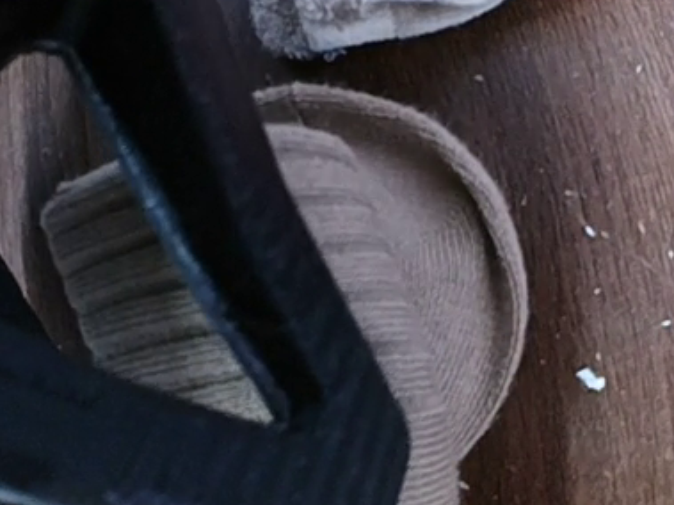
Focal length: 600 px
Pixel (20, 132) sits 132 mm from the camera.
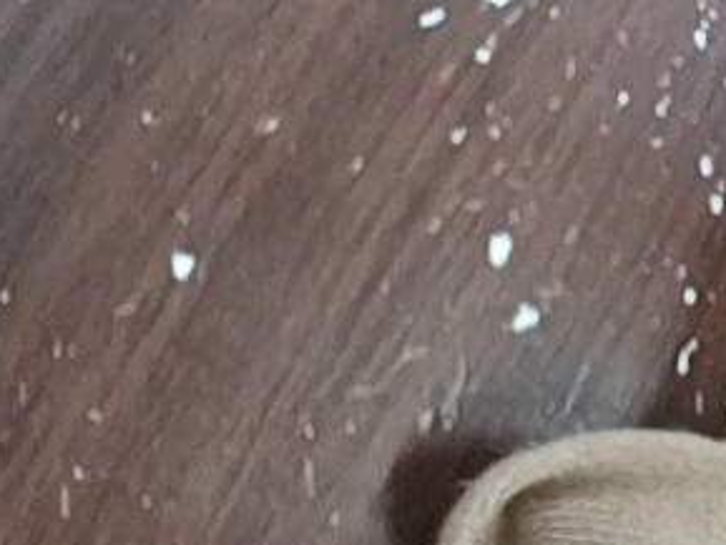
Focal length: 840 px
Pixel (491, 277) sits 111 mm from the camera.
